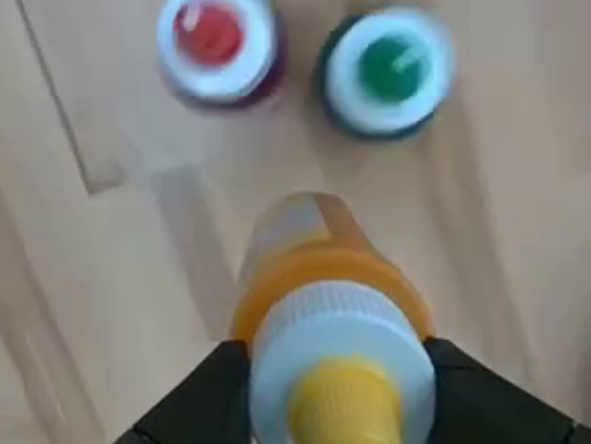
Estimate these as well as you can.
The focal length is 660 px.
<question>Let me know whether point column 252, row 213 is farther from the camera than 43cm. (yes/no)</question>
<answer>No</answer>
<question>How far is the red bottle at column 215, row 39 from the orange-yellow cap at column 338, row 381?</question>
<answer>Around 9.5cm</answer>
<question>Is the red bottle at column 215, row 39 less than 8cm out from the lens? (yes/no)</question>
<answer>No</answer>
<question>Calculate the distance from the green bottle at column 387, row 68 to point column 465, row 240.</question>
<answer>Around 11.9cm</answer>
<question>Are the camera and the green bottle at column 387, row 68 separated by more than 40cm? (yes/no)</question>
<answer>No</answer>
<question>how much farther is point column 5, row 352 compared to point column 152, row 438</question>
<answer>Around 19.6cm</answer>
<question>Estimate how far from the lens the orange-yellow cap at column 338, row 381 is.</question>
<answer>Around 8.6cm</answer>
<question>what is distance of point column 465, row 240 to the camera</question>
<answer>Around 25.6cm</answer>
